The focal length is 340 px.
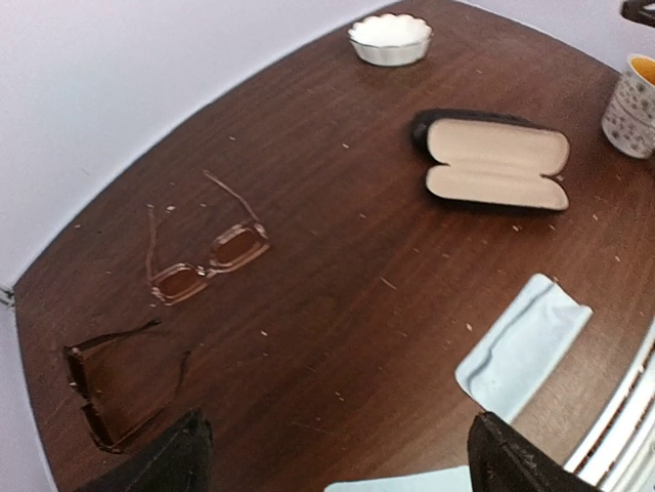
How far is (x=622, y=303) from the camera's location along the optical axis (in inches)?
10.55

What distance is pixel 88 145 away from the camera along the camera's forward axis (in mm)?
462

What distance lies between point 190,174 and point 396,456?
1.444 feet

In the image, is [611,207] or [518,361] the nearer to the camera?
[518,361]

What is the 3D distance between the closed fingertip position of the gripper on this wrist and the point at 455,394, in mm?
214

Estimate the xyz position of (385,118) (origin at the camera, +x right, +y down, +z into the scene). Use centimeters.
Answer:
(6.6, -18.7, 44.0)

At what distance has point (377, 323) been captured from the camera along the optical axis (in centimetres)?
31.3

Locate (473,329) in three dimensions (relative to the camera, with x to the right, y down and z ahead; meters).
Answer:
(0.124, 0.066, 0.293)

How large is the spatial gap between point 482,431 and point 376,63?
0.56 meters

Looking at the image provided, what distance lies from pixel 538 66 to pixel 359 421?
1.957 feet

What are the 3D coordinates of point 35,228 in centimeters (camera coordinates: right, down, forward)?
(-55.0, -5.2, 46.2)

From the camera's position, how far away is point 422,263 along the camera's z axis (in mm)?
333

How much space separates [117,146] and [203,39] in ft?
0.78

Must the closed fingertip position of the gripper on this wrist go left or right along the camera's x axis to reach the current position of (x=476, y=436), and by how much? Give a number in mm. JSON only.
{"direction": "right", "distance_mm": 41}

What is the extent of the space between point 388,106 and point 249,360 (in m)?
0.38

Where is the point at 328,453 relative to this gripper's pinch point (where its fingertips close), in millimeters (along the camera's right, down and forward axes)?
(-9, 117, 172)

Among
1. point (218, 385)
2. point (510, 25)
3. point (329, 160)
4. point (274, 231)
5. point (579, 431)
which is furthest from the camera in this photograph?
point (510, 25)

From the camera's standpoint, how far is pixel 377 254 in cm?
34.7

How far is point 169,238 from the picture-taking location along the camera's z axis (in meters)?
0.41

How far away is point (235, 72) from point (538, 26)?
0.63 meters

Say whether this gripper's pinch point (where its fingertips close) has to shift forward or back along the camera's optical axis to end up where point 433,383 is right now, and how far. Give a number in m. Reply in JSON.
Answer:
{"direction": "forward", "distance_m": 0.185}

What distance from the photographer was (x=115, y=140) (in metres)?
0.49

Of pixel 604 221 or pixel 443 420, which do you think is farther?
pixel 604 221

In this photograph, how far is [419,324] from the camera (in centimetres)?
30.6

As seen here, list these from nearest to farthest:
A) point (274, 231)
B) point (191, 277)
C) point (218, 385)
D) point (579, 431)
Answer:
point (579, 431) → point (218, 385) → point (191, 277) → point (274, 231)

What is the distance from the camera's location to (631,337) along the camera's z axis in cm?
25.1

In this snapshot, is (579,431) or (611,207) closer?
(579,431)
